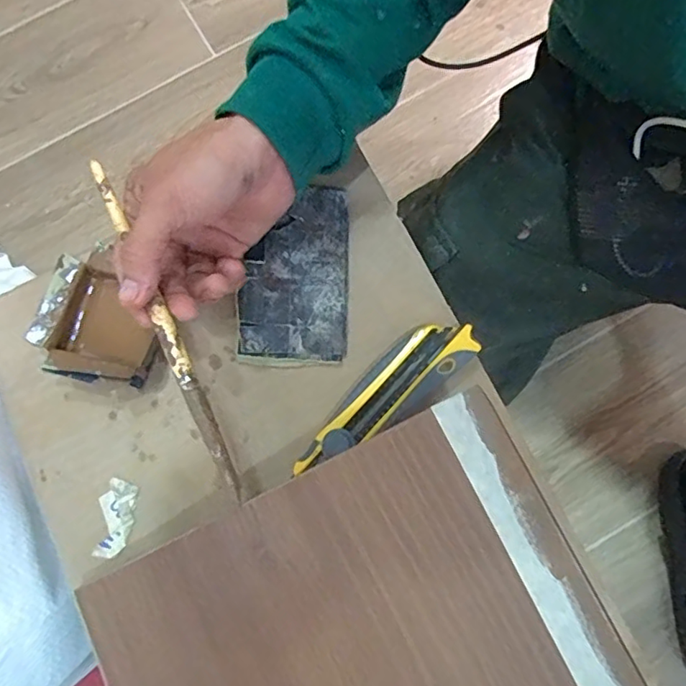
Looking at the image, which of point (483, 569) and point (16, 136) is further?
point (16, 136)

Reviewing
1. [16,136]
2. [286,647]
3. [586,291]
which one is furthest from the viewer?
[16,136]

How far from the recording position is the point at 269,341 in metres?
0.376

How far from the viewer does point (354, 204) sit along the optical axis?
15.72 inches

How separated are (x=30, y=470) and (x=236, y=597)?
17.0 cm

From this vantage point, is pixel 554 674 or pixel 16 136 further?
pixel 16 136

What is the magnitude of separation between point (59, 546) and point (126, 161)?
574mm

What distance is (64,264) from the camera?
1.221 ft

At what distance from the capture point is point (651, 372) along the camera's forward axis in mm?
701

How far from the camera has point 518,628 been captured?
26.3 centimetres

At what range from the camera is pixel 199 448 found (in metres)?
0.373

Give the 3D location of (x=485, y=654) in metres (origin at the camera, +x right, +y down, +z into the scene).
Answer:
(0.067, 0.147, 0.266)

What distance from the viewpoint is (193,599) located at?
12.21 inches

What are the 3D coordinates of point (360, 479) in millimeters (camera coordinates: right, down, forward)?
(9, 70, 289)

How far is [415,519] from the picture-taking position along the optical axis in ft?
0.922

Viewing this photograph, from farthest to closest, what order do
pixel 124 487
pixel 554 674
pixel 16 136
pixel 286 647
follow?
pixel 16 136
pixel 124 487
pixel 286 647
pixel 554 674

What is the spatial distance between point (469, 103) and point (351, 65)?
19.90 inches

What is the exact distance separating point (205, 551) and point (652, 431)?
1.939 ft

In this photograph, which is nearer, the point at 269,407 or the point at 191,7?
the point at 269,407

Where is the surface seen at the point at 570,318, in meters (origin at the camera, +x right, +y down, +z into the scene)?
(0.202, -0.022, 0.503)

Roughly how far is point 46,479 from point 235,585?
0.156 meters

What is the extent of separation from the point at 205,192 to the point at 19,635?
0.943ft

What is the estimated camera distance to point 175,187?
0.965 ft
